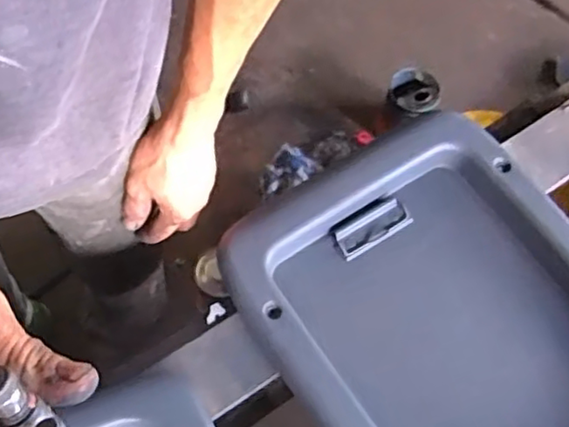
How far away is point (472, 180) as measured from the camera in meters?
0.616

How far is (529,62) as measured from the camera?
5.340ft

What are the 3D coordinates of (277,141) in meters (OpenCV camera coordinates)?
(-0.021, -0.155, 1.510)

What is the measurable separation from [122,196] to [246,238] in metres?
0.115

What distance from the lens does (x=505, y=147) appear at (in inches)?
24.92

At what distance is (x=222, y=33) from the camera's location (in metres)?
0.460

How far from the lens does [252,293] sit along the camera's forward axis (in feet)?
1.747

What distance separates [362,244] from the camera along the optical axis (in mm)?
590

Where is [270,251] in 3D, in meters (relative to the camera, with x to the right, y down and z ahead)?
(-0.013, 0.035, 0.562)

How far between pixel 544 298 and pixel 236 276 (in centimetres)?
27.5

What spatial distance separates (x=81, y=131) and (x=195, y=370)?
0.707 ft

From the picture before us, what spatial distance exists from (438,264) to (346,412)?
0.178 metres

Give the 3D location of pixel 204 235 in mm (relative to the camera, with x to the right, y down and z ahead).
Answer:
(-146, 43, 1150)

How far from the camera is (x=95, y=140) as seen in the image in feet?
1.434

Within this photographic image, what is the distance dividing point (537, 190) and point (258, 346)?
0.943 ft

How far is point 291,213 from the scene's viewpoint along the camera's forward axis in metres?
0.577

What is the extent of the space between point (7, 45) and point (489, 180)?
0.449m

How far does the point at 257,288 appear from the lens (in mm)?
534
